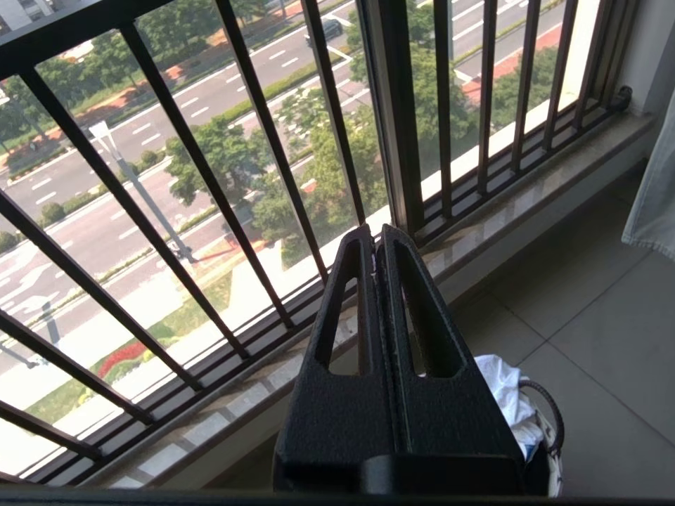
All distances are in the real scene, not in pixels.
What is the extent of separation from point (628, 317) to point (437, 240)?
609mm

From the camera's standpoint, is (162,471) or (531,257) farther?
(531,257)

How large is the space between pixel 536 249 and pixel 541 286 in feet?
0.485

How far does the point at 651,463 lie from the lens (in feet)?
3.590

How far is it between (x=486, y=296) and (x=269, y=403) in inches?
30.16

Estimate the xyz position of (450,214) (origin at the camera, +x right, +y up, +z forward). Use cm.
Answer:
(31.2, 10.5, 127.6)

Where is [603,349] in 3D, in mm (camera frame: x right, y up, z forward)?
(751, -274, 1288)

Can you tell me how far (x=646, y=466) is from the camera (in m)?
1.092

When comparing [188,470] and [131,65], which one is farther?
[188,470]

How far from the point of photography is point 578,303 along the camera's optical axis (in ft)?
4.564

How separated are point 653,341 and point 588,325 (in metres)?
0.165

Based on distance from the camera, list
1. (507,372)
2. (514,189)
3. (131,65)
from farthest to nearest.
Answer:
(514,189)
(507,372)
(131,65)

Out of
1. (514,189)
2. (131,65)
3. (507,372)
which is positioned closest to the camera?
(131,65)

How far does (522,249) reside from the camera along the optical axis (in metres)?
1.555

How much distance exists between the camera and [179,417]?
3.670 ft

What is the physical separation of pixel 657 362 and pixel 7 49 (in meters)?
1.534

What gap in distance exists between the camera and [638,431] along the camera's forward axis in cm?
114.2

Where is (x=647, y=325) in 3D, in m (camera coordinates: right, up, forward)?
(0.886, -0.206, 1.301)

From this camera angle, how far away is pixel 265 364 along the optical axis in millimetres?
1177

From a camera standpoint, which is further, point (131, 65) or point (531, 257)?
point (531, 257)

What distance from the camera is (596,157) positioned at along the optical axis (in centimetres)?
134.8

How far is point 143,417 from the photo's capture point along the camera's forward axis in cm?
107.0

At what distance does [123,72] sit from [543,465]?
3.150ft
